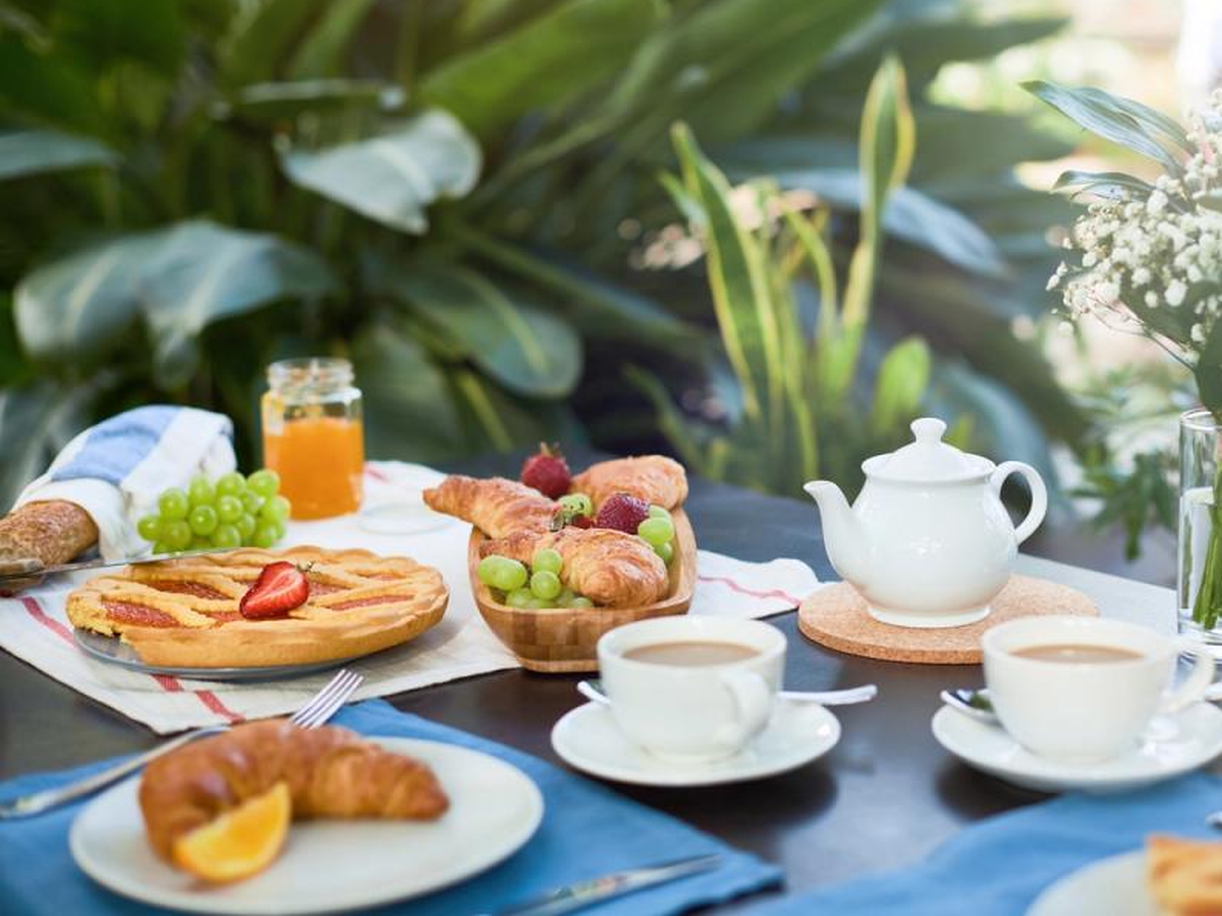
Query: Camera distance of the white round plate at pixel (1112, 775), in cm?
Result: 135.8
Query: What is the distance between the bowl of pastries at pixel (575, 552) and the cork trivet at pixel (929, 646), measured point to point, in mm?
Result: 221
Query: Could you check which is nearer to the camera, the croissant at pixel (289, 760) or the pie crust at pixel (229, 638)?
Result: croissant
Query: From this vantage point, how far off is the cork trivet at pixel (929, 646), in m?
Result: 1.593
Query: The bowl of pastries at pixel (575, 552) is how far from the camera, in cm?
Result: 160.4
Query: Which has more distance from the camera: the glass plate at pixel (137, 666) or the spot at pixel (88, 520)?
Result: spot at pixel (88, 520)
